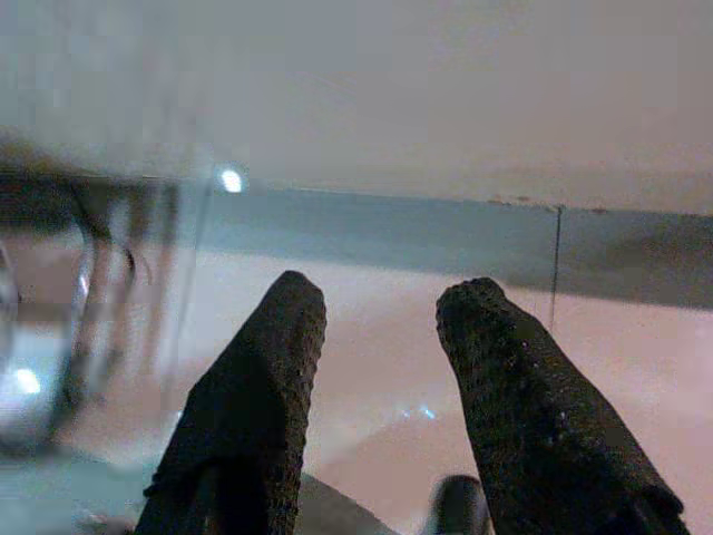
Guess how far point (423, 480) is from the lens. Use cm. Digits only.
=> 61.9
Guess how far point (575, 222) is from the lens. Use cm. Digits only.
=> 64.2
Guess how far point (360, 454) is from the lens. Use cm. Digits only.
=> 64.4
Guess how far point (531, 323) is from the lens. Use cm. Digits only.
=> 7.7
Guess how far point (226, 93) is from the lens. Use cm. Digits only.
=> 36.1
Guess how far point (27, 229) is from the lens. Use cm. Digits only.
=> 85.6
